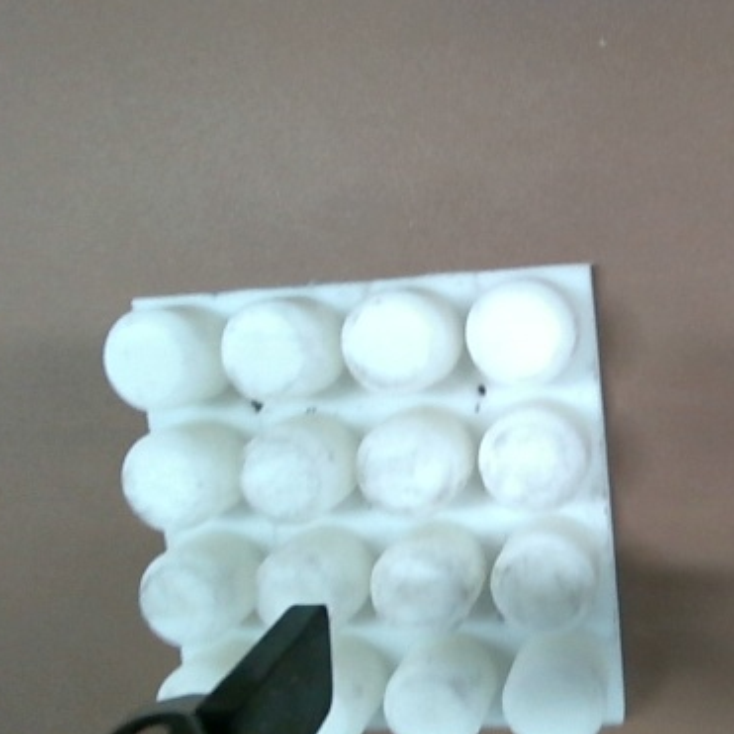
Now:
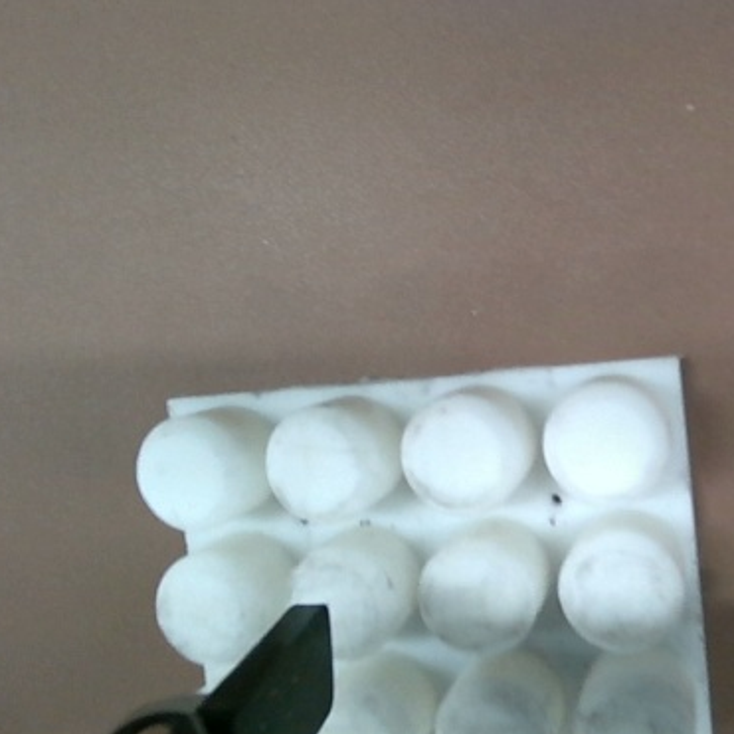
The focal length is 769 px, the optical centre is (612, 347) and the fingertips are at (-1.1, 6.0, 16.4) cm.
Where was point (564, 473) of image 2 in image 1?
[483, 357]
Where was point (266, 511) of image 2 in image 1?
[222, 400]
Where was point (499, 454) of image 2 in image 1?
[428, 341]
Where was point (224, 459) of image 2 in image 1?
[183, 346]
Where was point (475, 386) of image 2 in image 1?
[409, 287]
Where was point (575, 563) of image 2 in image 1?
[493, 436]
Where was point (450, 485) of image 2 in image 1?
[383, 366]
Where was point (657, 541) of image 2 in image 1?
[566, 419]
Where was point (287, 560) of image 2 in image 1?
[240, 440]
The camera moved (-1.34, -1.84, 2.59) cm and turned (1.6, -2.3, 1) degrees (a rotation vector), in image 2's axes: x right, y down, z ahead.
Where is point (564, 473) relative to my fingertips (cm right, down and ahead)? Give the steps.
Same point in image 1: (483, 357)
Lens distortion: small
Without the rotation = (483, 357) rotated by (-1.6, 2.3, -1) degrees = (515, 380)
Parallax in y = 380 - 473 = -93 px
Pixels from centre = 380 - 347 = 33 px
Depth = (focal length * move down - pixels from centre * move ahead) / parallax = (769 * (-1.84) - 33 * 2.59) / (-93) = (-1414.96 - 85.47) / (-93) = -1500.43 / (-93) = 16.1 cm
Right of the camera = (x - centre x) * depth / focal length = (564 - 612) * 16.1 / 769 = -1.0 cm
Down from the camera = (y - centre y) * depth / focal length = (473 - 347) * 16.1 / 769 = 2.6 cm
Offset = (right, down, depth) - fingertips = (-1.0, 2.6, 16.1) - (-1.1, 6.0, 16.4) = (0.1, -3.4, -0.3) cm
Would the fingertips close on that exact spot? no
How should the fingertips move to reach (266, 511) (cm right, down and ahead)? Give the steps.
Same point in image 1: (222, 400)
Lens distortion: small
Without the rotation = (222, 400) rotated by (-1.6, 2.3, -1) degrees = (260, 427)
Parallax in y = 427 - 511 = -84 px
Pixels from centre = 427 - 347 = 80 px
Depth = (focal length * move down - pixels from centre * move ahead) / parallax = (769 * (-1.84) - 80 * 2.59) / (-84) = (-1414.96 - 207.2) / (-84) = -1622.16 / (-84) = 19.3 cm
Right of the camera = (x - centre x) * depth / focal length = (266 - 612) * 19.3 / 769 = -8.7 cm
Down from the camera = (y - centre y) * depth / focal length = (511 - 347) * 19.3 / 769 = 4.1 cm
Offset = (right, down, depth) - fingertips = (-8.7, 4.1, 19.3) - (-1.1, 6.0, 16.4) = (-7.6, -1.9, 2.9) cm
Would the fingertips close on that exact spot? no
